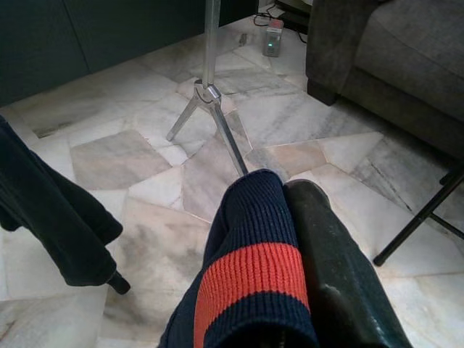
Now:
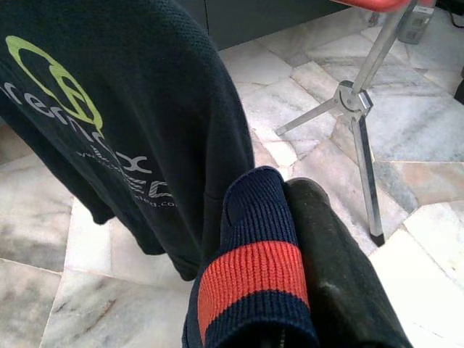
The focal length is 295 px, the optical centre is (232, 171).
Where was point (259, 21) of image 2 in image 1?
[132, 43]
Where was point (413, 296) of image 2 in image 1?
hidden
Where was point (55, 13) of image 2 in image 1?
out of view
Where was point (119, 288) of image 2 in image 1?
[19, 308]
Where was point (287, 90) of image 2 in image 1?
[174, 102]
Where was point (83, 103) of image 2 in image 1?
out of view
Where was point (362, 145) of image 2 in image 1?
[224, 129]
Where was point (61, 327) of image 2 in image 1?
out of view
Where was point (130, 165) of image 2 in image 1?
out of view
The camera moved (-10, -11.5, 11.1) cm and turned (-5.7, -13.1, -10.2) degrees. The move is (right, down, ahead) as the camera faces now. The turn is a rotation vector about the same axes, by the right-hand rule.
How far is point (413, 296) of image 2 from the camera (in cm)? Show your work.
Match in image 1: hidden, so can't triangulate
Depth: about 68.8 cm
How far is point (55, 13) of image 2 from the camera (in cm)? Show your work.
Match in image 1: out of view, so can't triangulate
Depth: about 11.9 cm
